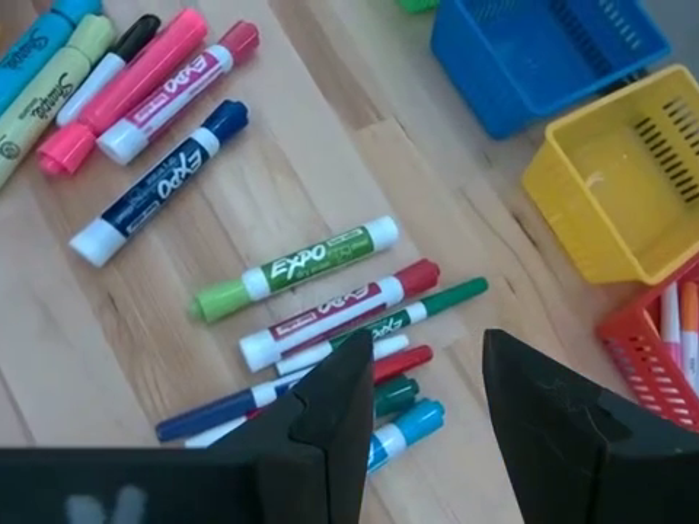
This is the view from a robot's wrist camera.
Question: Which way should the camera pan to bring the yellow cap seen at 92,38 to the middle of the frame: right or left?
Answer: Left.

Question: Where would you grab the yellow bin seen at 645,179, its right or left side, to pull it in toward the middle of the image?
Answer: Left.

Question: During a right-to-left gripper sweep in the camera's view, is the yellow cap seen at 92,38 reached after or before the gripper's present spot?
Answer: After.

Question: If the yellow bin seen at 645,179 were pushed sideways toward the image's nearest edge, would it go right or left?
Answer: Right.

